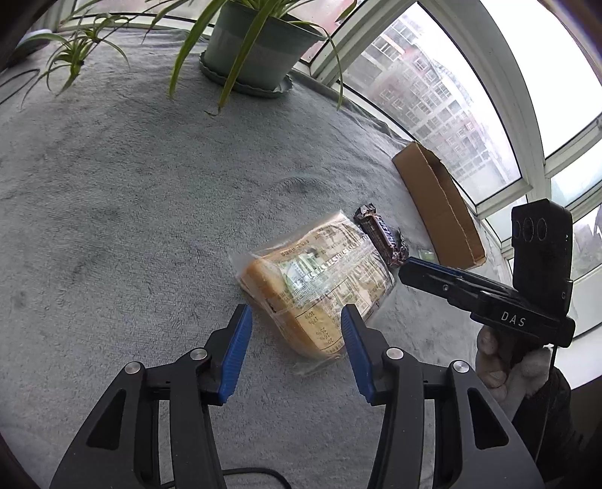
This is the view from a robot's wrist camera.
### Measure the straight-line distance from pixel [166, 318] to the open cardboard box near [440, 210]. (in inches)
15.6

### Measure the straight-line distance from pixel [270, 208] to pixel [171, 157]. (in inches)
3.8

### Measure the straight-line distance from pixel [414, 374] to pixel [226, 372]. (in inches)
2.6

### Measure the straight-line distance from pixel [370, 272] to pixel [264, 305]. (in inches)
3.4

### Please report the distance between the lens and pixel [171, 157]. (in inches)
6.2

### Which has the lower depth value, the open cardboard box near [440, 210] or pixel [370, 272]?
pixel [370, 272]

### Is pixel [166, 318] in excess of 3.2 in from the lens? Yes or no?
Yes.

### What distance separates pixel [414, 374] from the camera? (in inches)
2.4

